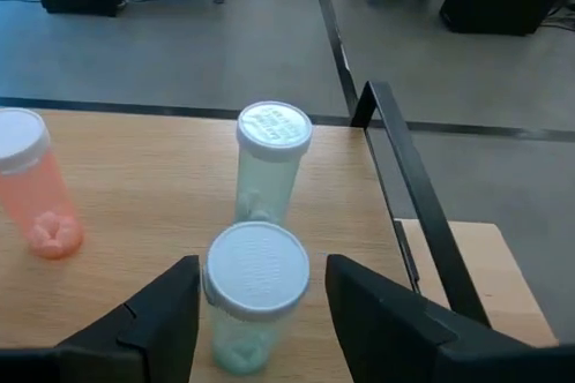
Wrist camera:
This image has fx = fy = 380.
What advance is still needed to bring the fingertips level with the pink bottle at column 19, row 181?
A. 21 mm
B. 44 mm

A. 21 mm

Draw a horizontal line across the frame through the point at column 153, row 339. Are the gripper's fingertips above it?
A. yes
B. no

A. yes

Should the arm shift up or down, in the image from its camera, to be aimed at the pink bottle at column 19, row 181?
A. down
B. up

B. up

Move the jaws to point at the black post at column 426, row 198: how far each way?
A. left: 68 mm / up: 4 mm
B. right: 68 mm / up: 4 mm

B. right: 68 mm / up: 4 mm

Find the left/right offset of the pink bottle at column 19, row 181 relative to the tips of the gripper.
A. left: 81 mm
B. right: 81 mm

A. left: 81 mm

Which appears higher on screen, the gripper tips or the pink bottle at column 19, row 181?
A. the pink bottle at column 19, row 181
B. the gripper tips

A. the pink bottle at column 19, row 181

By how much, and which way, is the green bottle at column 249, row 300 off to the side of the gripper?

left: 7 mm

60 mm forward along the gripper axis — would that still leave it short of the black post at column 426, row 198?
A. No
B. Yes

A. No

